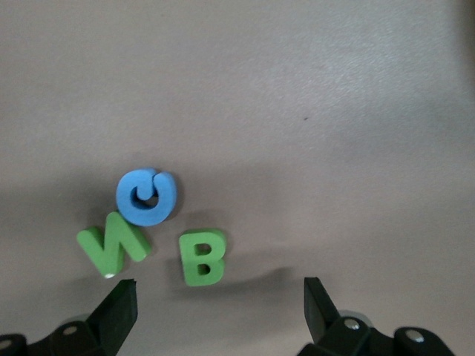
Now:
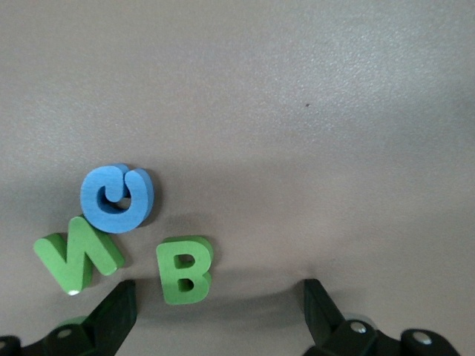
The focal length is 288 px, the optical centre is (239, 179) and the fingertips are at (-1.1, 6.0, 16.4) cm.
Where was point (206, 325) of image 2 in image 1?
[220, 302]
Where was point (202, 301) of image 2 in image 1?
[217, 282]
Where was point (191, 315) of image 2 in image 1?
[207, 294]
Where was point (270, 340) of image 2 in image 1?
[273, 316]
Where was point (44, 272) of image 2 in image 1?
[84, 258]
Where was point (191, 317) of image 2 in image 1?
[207, 295]
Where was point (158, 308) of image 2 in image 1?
[180, 289]
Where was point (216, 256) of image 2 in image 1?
[229, 245]
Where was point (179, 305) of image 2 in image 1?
[198, 287]
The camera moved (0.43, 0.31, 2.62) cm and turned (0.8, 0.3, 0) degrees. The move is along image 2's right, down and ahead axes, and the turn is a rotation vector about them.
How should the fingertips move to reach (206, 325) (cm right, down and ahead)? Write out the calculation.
Match in image 1: (220, 302)
Lens distortion: small
Without the rotation = (220, 302) rotated by (-0.8, -0.3, 0) degrees = (218, 307)
Shift in y = 307 - 325 = -18 px
Pixels from centre = 307 - 179 = 128 px
Depth = (focal length * move down - pixels from centre * move ahead) / shift = (288 * 0.31 - 128 * 2.62) / (-18) = (89.28 - 335.36) / (-18) = -246.08 / (-18) = 13.7 cm
Right of the camera = (x - centre x) * depth / focal length = (206 - 239) * 13.7 / 288 = -1.6 cm
Down from the camera = (y - centre y) * depth / focal length = (325 - 179) * 13.7 / 288 = 6.9 cm
Offset = (right, down, depth) - fingertips = (-1.6, 6.9, 13.7) - (-1.1, 6.0, 16.4) = (-0.5, 0.9, -2.7) cm
Would closing now pinch that exact spot? maybe
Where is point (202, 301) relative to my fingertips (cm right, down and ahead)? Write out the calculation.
Match in image 1: (217, 282)
Lens distortion: small
Without the rotation = (217, 282) rotated by (-0.8, -0.3, 0) degrees = (215, 287)
Shift in y = 287 - 301 = -14 px
Pixels from centre = 287 - 179 = 108 px
Depth = (focal length * move down - pixels from centre * move ahead) / shift = (288 * 0.31 - 108 * 2.62) / (-14) = (89.28 - 282.96) / (-14) = -193.68 / (-14) = 13.8 cm
Right of the camera = (x - centre x) * depth / focal length = (202 - 239) * 13.8 / 288 = -1.8 cm
Down from the camera = (y - centre y) * depth / focal length = (301 - 179) * 13.8 / 288 = 5.8 cm
Offset = (right, down, depth) - fingertips = (-1.8, 5.8, 13.8) - (-1.1, 6.0, 16.4) = (-0.7, -0.2, -2.6) cm
Would closing now pinch that exact spot? yes
